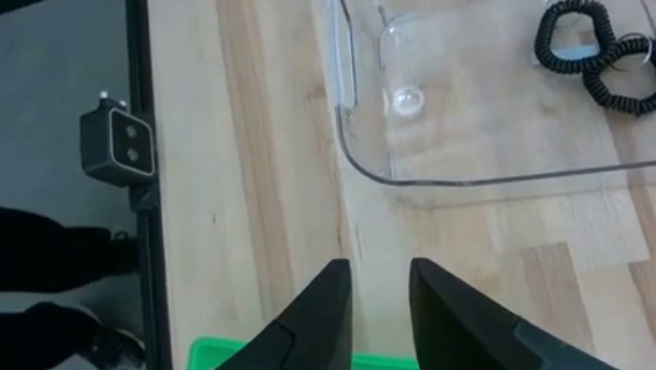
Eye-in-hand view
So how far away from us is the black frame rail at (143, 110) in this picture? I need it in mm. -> 391
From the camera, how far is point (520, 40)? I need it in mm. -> 329
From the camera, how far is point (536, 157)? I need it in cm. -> 30.6
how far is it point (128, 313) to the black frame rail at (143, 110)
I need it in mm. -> 1041
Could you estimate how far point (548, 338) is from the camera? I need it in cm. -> 6.7
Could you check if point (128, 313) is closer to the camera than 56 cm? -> no
